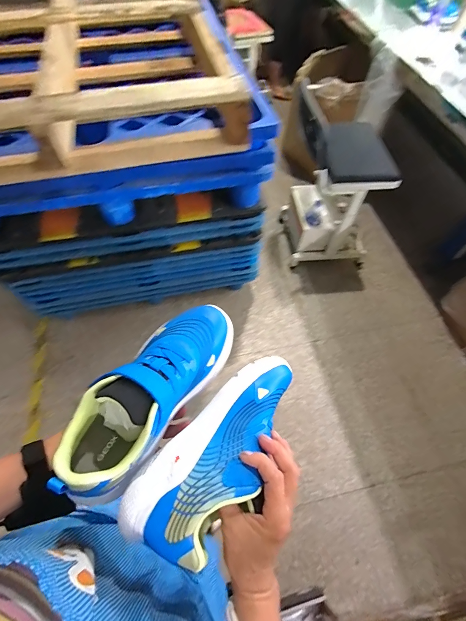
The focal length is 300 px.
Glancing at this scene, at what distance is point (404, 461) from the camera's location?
3.822ft

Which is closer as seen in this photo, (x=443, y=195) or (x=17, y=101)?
(x=17, y=101)

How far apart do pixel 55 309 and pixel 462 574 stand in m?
1.745

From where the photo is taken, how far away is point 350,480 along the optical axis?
113.8 centimetres

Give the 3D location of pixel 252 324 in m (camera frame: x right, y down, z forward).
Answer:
(0.095, 0.068, 1.441)

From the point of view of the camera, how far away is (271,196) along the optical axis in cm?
184.8

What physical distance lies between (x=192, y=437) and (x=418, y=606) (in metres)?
1.167

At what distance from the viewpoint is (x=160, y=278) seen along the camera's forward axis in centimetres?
125.4

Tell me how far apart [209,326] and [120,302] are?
1.079m

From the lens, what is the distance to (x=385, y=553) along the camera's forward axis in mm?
1035

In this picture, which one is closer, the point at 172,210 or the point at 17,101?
the point at 17,101

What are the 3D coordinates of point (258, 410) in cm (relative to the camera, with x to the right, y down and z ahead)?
(2.9, 11.5, 34.7)

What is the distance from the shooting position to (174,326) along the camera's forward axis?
0.375 m

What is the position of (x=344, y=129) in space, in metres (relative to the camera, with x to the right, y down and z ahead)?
(0.453, -0.739, 1.229)

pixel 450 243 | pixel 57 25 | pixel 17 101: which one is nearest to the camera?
pixel 17 101

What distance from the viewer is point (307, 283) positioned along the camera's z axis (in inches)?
62.80

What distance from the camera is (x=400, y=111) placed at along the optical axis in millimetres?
1586

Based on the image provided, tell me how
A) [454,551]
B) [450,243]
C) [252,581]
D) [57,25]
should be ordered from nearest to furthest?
[252,581] < [57,25] < [454,551] < [450,243]

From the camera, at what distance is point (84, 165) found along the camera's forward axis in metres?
0.701

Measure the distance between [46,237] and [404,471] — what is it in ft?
4.965

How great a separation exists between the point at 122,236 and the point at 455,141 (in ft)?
5.258

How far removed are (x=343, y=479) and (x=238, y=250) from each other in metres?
0.961

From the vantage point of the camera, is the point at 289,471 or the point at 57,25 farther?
the point at 57,25
